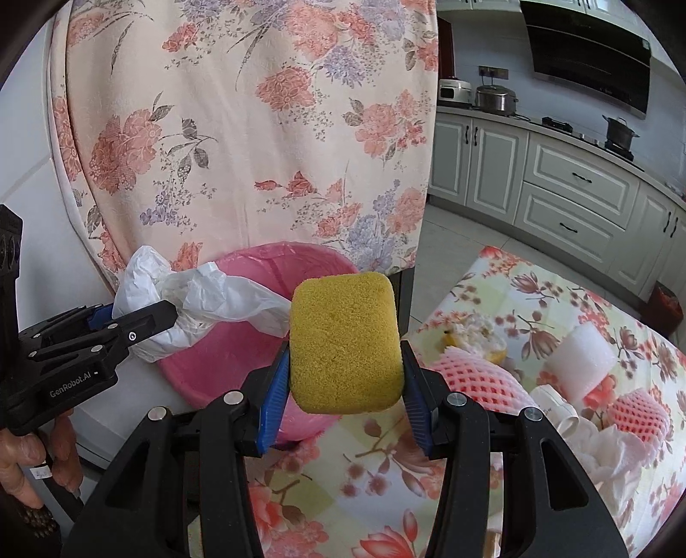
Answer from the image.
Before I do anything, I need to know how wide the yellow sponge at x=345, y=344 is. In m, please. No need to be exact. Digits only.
0.05

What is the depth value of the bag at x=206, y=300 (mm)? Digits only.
129

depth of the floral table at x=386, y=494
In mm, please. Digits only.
174

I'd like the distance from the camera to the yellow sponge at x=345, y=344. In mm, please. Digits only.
108

